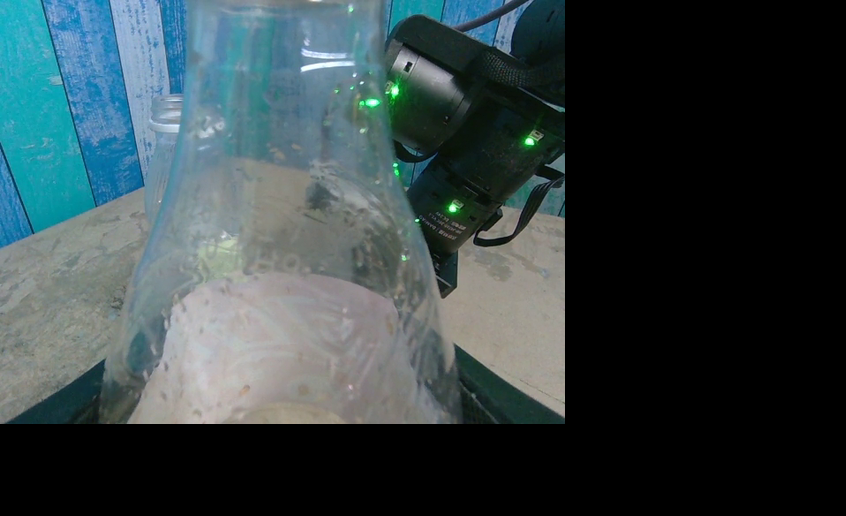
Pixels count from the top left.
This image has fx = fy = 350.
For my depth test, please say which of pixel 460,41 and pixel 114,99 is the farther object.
pixel 114,99
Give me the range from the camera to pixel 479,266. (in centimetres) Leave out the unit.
40.2
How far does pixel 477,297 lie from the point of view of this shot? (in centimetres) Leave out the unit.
35.2
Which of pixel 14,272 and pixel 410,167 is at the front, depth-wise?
pixel 14,272
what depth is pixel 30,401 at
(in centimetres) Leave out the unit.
24.3
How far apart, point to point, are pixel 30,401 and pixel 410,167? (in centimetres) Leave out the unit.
62.9
